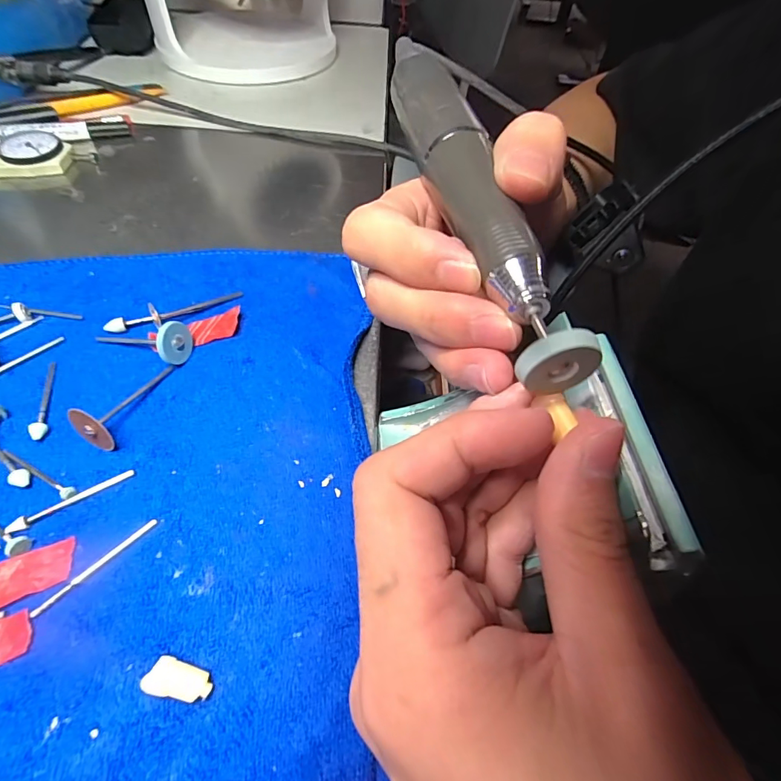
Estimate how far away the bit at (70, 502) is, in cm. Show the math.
Edge pixels: (6, 531), (130, 470)
Actual span ≈ 5.2 cm
Span in the image = sqrt((130 - 6)^2 + (531 - 470)^2) = 138 px
Focal length ≈ 440 px
Distance = focal length * actual span / span in the image = 440 * 5.2 / 138 = 16.6 cm
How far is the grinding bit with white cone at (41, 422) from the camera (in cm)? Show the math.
Edge pixels: (56, 364), (31, 439)
Actual span ≈ 3.4 cm
Span in the image = sqrt((56 - 31)^2 + (439 - 364)^2) = 79 px
Distance = focal length * actual span / span in the image = 440 * 3.4 / 79 = 18.9 cm
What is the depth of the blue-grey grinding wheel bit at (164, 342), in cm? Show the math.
Edge pixels: (100, 337), (183, 364)
Actual span ≈ 4.1 cm
Span in the image = sqrt((183 - 100)^2 + (364 - 337)^2) = 87 px
Distance = focal length * actual span / span in the image = 440 * 4.1 / 87 = 20.7 cm
